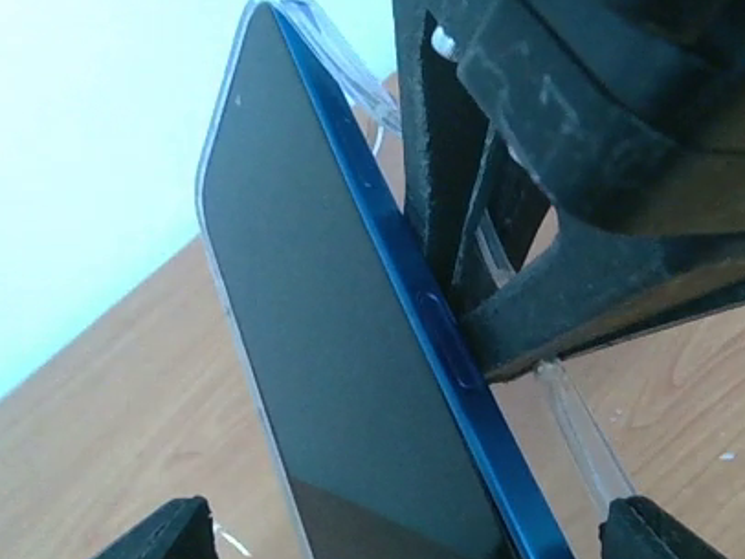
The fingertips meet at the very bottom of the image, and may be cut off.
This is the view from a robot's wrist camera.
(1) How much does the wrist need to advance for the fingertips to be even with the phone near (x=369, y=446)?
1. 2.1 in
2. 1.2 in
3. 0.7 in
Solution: 2
